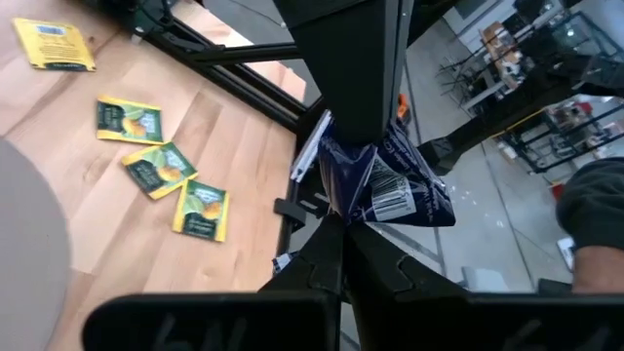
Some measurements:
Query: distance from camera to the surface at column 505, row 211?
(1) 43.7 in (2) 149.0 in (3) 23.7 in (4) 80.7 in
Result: 2
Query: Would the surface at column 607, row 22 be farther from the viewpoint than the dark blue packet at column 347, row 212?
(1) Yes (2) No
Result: 1
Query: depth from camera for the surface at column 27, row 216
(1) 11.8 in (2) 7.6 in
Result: 1
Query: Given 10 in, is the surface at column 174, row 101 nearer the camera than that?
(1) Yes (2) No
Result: 2
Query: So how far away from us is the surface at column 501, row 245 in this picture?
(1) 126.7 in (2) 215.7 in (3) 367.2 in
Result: 1
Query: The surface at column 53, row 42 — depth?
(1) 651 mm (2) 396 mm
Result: 2
